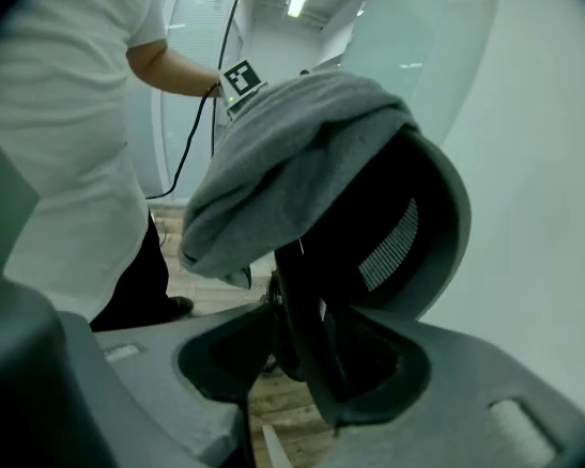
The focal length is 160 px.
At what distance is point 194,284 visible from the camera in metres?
1.172

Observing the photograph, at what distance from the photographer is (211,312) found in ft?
3.486

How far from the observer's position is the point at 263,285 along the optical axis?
1.315 meters

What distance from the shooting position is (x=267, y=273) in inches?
55.58
